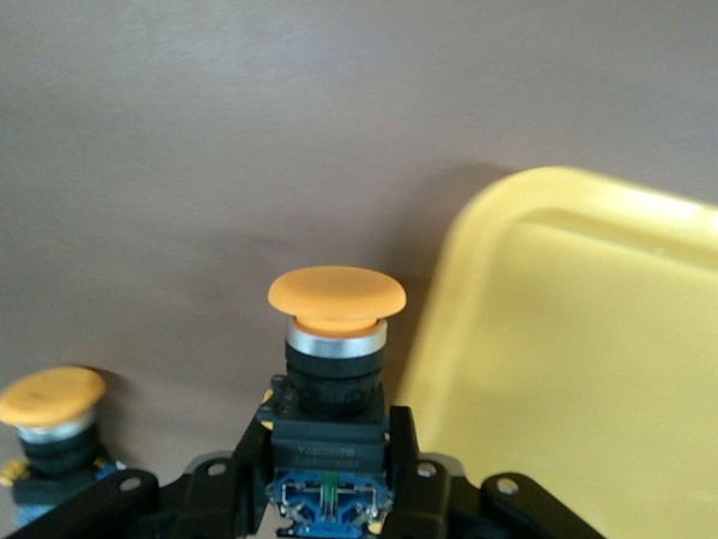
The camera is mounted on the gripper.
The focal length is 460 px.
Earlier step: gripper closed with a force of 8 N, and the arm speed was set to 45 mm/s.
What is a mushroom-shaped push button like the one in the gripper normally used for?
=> Pressing to switch a machine on or off.
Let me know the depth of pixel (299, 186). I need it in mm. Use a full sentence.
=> From the lens, pixel (299, 186) is about 195mm away.
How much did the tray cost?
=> I can't tell the price of the tray from the photo.
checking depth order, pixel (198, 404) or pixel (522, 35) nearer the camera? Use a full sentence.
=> Checking pixel (198, 404) against pixel (522, 35), the one with less depth is pixel (522, 35).
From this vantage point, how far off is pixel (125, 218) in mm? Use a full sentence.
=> The depth of pixel (125, 218) is 201mm.
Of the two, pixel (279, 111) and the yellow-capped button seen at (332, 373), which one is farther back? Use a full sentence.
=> Checking pixel (279, 111) against the yellow-capped button seen at (332, 373), the farther from the camera turns out to be pixel (279, 111).
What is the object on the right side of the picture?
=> It is a yellow plastic tray with rounded corners.
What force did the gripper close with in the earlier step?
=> 8 N
